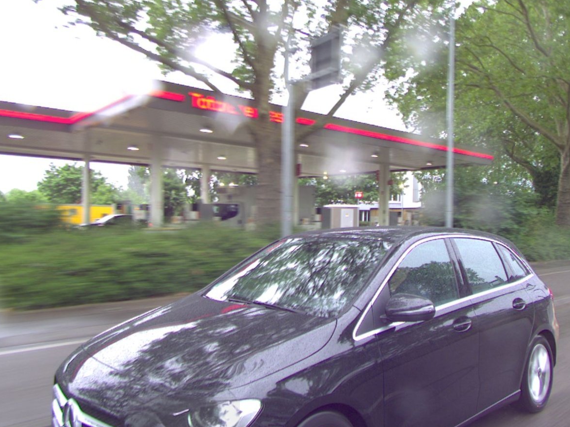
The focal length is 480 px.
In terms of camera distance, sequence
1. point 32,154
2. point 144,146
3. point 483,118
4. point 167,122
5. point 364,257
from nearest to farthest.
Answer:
point 364,257, point 167,122, point 144,146, point 32,154, point 483,118

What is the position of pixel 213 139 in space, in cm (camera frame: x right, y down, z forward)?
(-329, -328, 2230)

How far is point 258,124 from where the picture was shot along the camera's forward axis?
15.3 m

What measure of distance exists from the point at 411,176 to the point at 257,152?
6640 centimetres

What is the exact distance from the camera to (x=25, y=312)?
22.1ft

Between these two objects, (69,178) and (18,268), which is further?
(69,178)

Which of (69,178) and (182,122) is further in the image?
(69,178)

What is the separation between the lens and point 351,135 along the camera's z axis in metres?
21.4

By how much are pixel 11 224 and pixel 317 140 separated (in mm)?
15752

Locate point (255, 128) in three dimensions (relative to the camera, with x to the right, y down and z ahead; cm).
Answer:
(-94, -258, 1534)

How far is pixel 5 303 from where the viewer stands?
698 cm

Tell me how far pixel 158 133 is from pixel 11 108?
561cm

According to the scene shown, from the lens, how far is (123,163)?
32.1 metres

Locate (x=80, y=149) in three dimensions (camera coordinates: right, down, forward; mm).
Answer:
(-11218, -3408, 26246)

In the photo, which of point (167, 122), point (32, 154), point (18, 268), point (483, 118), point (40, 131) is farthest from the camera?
point (483, 118)

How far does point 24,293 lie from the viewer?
7081mm

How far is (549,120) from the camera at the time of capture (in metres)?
32.9

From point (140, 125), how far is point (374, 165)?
18591mm

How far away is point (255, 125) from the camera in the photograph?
15.3 meters

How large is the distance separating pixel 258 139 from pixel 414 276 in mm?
12128

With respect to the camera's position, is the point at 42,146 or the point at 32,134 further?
the point at 42,146

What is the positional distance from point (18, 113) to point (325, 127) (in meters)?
12.2

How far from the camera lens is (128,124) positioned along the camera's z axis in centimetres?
1928
